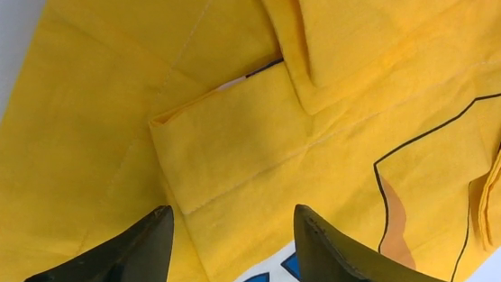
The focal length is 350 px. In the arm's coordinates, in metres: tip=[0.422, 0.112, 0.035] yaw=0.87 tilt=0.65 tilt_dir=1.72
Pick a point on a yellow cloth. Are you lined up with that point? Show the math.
Yellow cloth: at (234, 147)
Where the gripper would land if it went straight down: (218, 200)
Gap right in the image ≈ 0.009 m
Gap up in the image ≈ 0.026 m
Image right, in the arm's axes = (cos(yaw), sin(yaw)) = (cos(0.87), sin(0.87)) = (0.645, 0.764)
Image up, in the arm's axes = (-sin(yaw), cos(yaw)) = (-0.764, 0.645)
Move = gap right × image right + gap up × image up = 0.009 × (0.645, 0.764) + 0.026 × (-0.764, 0.645) = (-0.014, 0.024) m
New position = tip + move = (0.422, 0.112) + (-0.014, 0.024) = (0.408, 0.136) m
Length of the move = √((-0.014)² + 0.024²) = 0.028 m
Lined up (within 0.02 m)? 0.028 ≥ 0.02, so no
